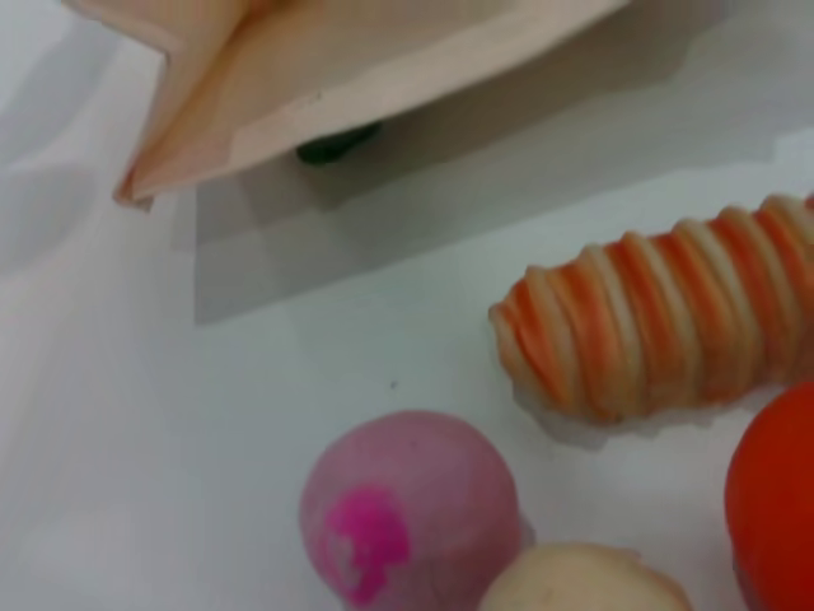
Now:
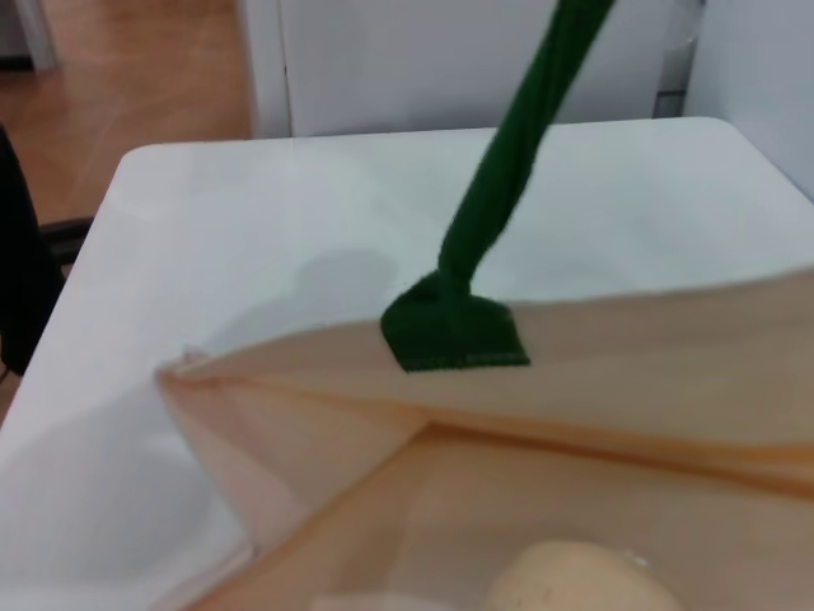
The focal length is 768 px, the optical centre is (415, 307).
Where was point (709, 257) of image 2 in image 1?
out of view
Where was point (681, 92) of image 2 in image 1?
out of view
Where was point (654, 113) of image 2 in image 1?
out of view
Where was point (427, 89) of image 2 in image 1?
out of view
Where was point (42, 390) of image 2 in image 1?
out of view
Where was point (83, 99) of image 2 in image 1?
out of view
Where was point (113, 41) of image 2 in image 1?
out of view
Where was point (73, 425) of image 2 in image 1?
out of view
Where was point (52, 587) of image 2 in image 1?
out of view
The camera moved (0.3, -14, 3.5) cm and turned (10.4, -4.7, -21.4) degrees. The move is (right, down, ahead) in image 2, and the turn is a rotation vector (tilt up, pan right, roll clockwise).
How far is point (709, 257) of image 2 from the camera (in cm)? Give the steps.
Same point in image 1: out of view, so can't triangulate
Depth ≈ 55.4 cm
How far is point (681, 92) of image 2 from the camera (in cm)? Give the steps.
Same point in image 1: out of view, so can't triangulate
Depth ≈ 81.4 cm
